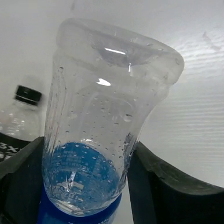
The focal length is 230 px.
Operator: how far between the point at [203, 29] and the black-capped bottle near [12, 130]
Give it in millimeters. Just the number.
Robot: 255
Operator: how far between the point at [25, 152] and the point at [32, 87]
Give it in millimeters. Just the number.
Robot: 225
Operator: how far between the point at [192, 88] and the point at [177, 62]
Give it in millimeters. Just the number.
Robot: 35
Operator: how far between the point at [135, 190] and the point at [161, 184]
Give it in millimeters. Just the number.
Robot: 42
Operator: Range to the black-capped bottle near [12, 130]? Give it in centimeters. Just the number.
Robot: 27
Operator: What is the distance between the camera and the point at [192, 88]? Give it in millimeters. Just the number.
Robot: 269
